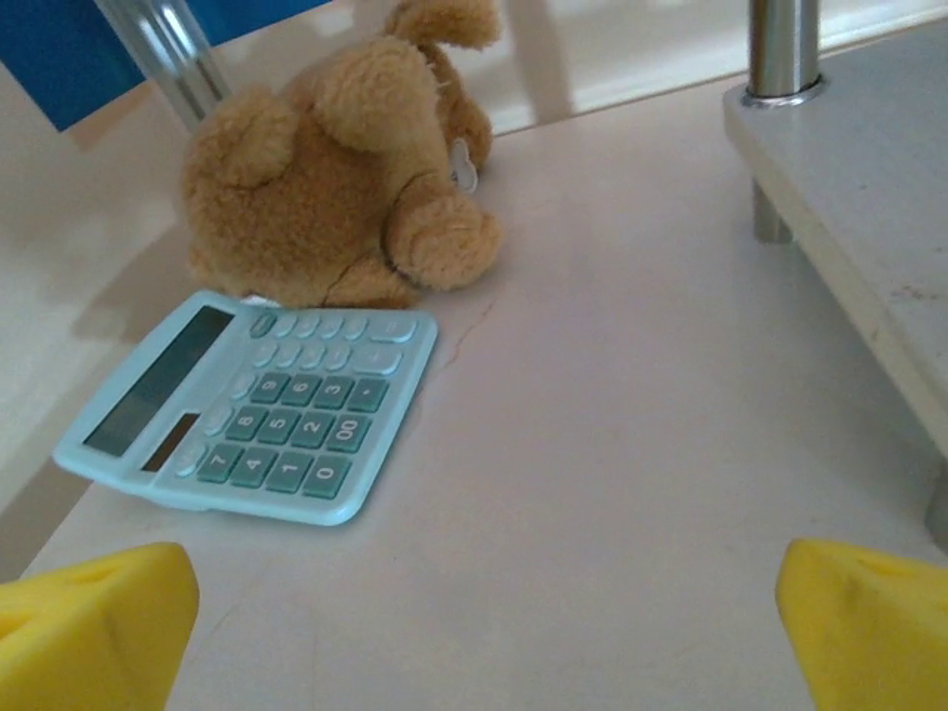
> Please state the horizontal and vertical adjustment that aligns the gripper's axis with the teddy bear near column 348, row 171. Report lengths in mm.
66 millimetres to the left and 29 millimetres up
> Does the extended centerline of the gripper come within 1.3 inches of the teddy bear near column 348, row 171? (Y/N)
N
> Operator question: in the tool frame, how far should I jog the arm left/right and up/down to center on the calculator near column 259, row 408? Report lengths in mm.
99 millimetres to the left and 63 millimetres down
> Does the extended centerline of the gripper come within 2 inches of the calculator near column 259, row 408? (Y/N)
N
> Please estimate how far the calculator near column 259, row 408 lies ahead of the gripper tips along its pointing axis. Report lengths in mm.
156 millimetres
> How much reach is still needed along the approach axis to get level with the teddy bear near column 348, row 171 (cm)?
23.1 centimetres
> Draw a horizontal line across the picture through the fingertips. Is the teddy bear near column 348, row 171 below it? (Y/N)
N
